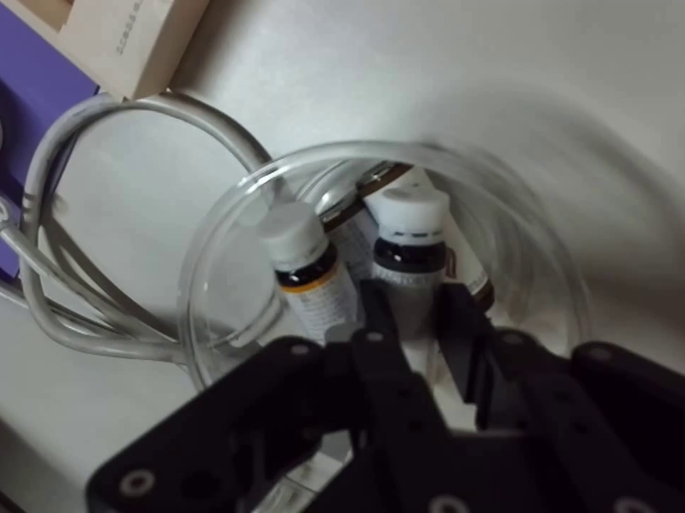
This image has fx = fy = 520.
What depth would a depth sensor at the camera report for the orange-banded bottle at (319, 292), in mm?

Approximately 175 millimeters.

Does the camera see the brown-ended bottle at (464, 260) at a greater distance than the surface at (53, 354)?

Nope.

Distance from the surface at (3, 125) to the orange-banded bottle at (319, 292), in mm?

Approximately 192 millimeters.

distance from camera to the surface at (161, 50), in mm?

Approximately 193 millimeters.

